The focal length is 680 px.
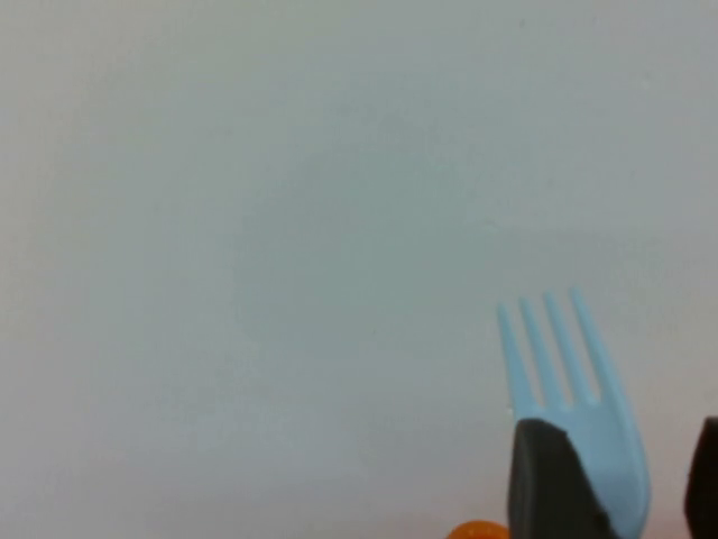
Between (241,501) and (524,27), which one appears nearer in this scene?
(524,27)

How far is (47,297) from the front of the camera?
0.331m

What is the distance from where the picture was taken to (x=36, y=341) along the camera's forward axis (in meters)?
0.342

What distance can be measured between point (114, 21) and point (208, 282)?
0.371 ft

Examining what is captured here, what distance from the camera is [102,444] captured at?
0.346 m

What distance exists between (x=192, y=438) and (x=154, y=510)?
0.053 m

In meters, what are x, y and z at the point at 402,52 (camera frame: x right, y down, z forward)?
(0.016, -0.082, 0.241)

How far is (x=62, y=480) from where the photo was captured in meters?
0.365

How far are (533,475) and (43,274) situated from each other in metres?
0.292

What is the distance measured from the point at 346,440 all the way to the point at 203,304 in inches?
3.37

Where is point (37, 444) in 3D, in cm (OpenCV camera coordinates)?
(-16.9, 8.5, 36.4)

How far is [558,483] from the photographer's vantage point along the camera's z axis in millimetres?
92

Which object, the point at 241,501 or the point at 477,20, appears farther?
the point at 241,501

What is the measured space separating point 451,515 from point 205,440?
0.391ft

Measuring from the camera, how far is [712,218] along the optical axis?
219 millimetres

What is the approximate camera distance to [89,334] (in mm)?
329

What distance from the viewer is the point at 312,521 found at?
31.1 cm

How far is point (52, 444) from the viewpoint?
14.17 inches

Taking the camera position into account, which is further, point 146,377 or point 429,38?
point 146,377

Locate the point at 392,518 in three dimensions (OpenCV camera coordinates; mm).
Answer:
(15, 99, 288)

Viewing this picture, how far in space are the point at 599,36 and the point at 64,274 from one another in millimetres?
251
